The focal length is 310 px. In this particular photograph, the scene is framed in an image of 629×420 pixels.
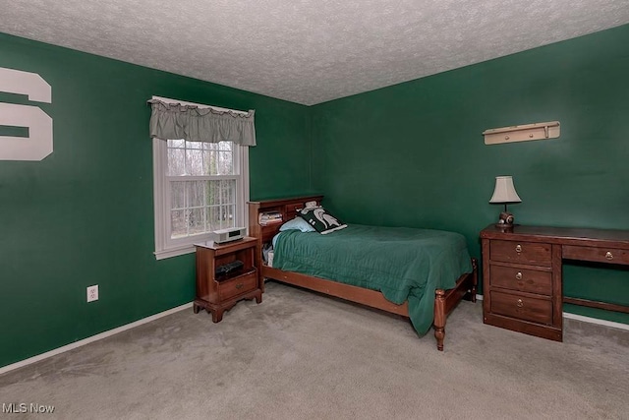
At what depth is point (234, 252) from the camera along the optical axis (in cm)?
352

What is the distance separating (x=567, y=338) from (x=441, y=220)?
4.94 ft

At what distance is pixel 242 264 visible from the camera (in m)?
3.39

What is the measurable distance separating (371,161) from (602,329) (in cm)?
275

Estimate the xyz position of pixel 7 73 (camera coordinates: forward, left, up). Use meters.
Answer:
(2.22, 2.17, 0.97)

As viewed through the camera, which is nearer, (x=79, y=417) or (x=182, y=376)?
(x=79, y=417)

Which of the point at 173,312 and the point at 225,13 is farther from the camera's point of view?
the point at 173,312

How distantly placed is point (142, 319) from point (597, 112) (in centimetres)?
441

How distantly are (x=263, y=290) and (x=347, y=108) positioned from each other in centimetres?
262

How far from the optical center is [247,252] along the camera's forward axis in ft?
11.7

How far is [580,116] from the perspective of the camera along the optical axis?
271 centimetres

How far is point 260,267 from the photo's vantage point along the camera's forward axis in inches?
137

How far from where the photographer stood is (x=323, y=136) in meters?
4.56

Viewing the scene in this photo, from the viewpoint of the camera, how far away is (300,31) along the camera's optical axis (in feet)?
7.69

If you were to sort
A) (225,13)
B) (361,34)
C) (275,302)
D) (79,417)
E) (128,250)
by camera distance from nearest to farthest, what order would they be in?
1. (79,417)
2. (225,13)
3. (361,34)
4. (128,250)
5. (275,302)

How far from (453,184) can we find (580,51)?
151cm

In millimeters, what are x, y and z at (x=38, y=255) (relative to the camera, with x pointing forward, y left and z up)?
(2381, 2094, -343)

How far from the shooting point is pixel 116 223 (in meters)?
2.78

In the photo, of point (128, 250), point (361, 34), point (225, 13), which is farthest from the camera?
point (128, 250)

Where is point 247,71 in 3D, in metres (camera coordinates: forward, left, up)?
(3.13, 0.67, 1.38)

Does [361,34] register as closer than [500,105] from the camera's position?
Yes

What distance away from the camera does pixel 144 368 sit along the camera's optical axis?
7.18 feet

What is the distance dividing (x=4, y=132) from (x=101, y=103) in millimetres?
682
